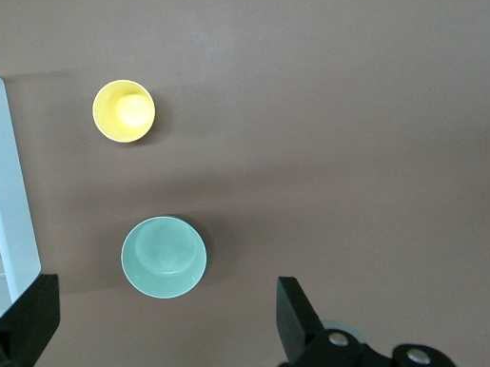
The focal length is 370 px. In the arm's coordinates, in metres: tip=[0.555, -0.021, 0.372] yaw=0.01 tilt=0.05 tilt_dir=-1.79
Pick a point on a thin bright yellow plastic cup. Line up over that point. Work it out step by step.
Thin bright yellow plastic cup: at (124, 105)
Where the gripper would land: (189, 149)
Offset right in the image ≈ -0.092 m
Offset up in the image ≈ 0.068 m
Image right, in the arm's axes = (cos(yaw), sin(yaw)) = (cos(0.01), sin(0.01)) = (1.000, 0.010)
Image up, in the arm's axes = (-sin(yaw), cos(yaw)) = (-0.010, 1.000)
Move = offset right × image right + offset up × image up = -0.092 × (1.000, 0.010) + 0.068 × (-0.010, 1.000) = (-0.093, 0.067) m
Goal = tip + move = (0.555, -0.021) + (-0.093, 0.067) = (0.462, 0.046) m
Distance to move = √((-0.093)² + 0.067²) = 0.115 m
Lined up before moving (within 0.02 m)? 0.115 ≥ 0.02, so no
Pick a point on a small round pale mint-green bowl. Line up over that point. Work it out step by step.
Small round pale mint-green bowl: at (164, 255)
Where the gripper would land: (189, 149)
Offset right in the image ≈ -0.042 m
Offset up in the image ≈ -0.161 m
Image right, in the arm's axes = (cos(yaw), sin(yaw)) = (cos(0.01), sin(0.01)) = (1.000, 0.010)
Image up, in the arm's axes = (-sin(yaw), cos(yaw)) = (-0.010, 1.000)
Move = offset right × image right + offset up × image up = -0.042 × (1.000, 0.010) + (-0.161) × (-0.010, 1.000) = (-0.040, -0.161) m
Goal = tip + move = (0.555, -0.021) + (-0.040, -0.161) = (0.515, -0.182) m
Distance to move = √((-0.040)² + (-0.161)²) = 0.166 m
Lined up before moving (within 0.02 m)? 0.166 ≥ 0.02, so no
